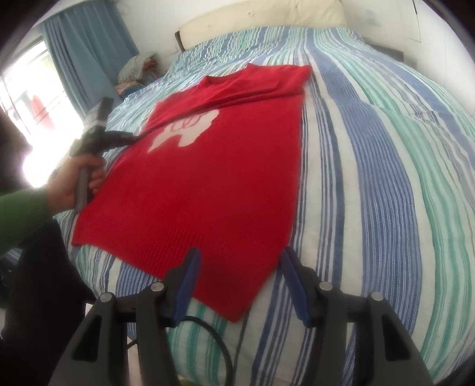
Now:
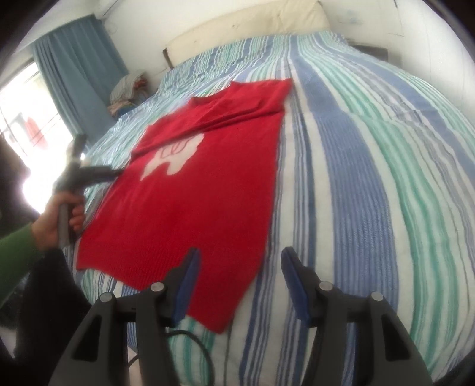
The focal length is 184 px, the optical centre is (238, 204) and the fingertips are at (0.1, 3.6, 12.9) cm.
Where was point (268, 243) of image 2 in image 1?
[294, 222]
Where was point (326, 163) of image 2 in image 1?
[352, 146]
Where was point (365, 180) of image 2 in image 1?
[389, 167]
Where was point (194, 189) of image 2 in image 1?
[209, 161]
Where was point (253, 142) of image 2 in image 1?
[273, 120]
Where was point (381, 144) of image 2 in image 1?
[403, 136]
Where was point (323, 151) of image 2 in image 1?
[347, 135]
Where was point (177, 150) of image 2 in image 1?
[189, 124]
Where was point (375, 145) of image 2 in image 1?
[397, 137]
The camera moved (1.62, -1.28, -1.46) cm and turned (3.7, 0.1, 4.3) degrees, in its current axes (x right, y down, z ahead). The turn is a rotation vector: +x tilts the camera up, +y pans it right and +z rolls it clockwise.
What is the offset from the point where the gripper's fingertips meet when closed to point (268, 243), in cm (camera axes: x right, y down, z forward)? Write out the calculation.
Match in image 1: (294, 222)
Lens distortion: small
Without the rotation = (294, 222) rotated by (-3.7, -0.1, -4.3) degrees = (296, 230)
Parallax in x = 296 − 268 = 28 px
Pixels from centre = 296 − 238 = 58 px
Depth = (focal length × move right − pixels from centre × move ahead) / parallax = (184 × 1.62 − 58 × (-1.46)) / 28 = (298.08 − (-84.68)) / 28 = 382.76 / 28 = 13.7 cm
Right of the camera = (x − centre x) × depth / focal length = (268 − 238) × 13.7 / 184 = 2.2 cm
Down from the camera = (y − centre y) × depth / focal length = (243 − 204) × 13.7 / 184 = 2.9 cm
From the fingertips = (right, down, depth) − fingertips = (2.2, 2.9, 13.7) − (0.1, 3.6, 12.9) = (2.1, -0.7, 0.8) cm
Between the fingers? maybe
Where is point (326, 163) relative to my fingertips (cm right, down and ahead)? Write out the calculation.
Match in image 1: (352, 146)
Lens distortion: too large to triangulate
Depth ≈ 16.3 cm
Right of the camera ≈ 8.7 cm
Down from the camera ≈ -4.0 cm
From the fingertips = (right, down, depth) − fingertips = (8.7, -4.0, 16.3) − (0.1, 3.6, 12.9) = (8.6, -7.6, 3.4) cm
Between the fingers? no
